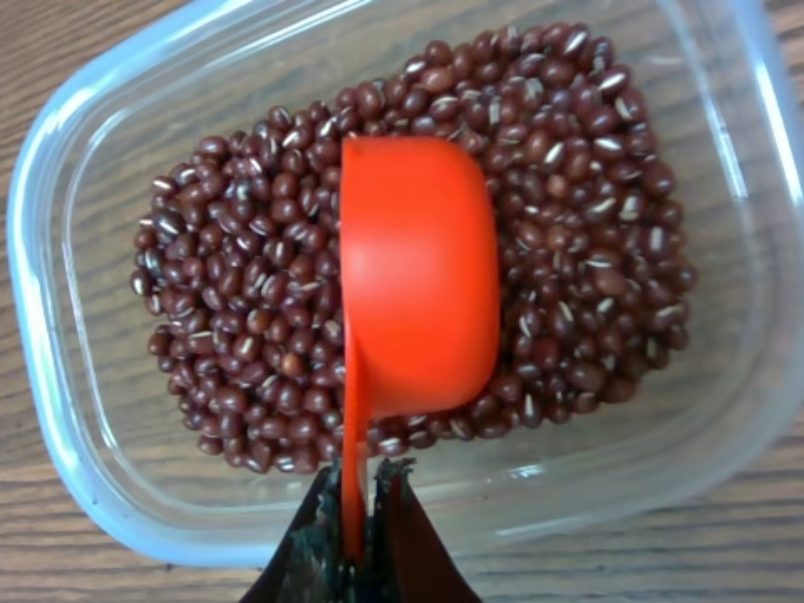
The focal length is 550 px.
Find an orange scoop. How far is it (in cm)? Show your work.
Location: (419, 260)
Edges: (346, 348), (497, 347)
Apparent size = sqrt((497 - 346)^2 + (348 - 347)^2) = 151 px
True size: about 2.8 cm
Distance from the camera = focal length * true size / apparent size = 550 * 2.8 / 151 = 10.2 cm
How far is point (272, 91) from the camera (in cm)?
18.9
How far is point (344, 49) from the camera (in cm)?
18.2
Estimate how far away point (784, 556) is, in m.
0.143
